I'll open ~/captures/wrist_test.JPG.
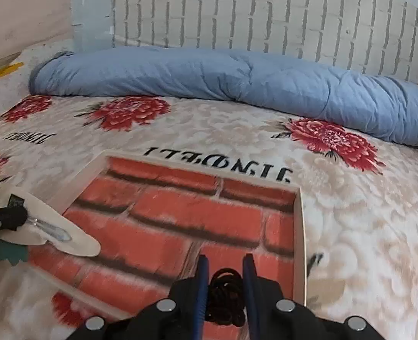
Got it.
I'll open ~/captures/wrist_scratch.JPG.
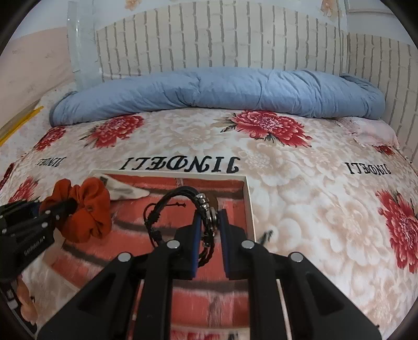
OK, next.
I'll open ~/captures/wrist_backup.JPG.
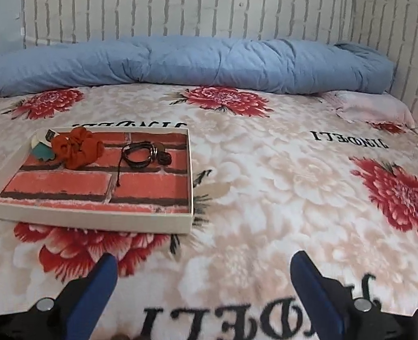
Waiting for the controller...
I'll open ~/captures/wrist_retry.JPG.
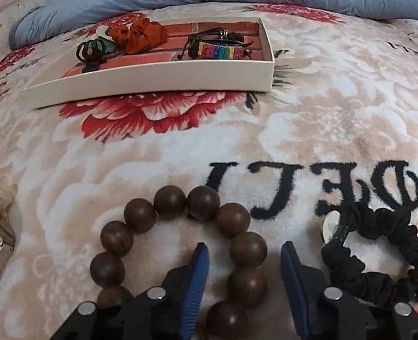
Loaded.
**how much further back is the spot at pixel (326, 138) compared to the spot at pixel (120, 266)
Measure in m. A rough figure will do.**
0.07 m

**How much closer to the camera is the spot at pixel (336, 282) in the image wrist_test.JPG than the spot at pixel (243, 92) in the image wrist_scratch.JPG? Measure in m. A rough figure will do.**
0.34 m

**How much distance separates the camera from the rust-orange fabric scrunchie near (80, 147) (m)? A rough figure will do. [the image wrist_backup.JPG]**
0.40 m

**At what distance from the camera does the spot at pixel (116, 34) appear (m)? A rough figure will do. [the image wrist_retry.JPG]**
0.32 m

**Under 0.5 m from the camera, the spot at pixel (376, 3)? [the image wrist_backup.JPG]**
Nope

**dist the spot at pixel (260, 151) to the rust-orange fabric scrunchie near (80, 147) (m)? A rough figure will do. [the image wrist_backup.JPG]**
0.34 m

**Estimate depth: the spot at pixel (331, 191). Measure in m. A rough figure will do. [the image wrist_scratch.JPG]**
0.27 m

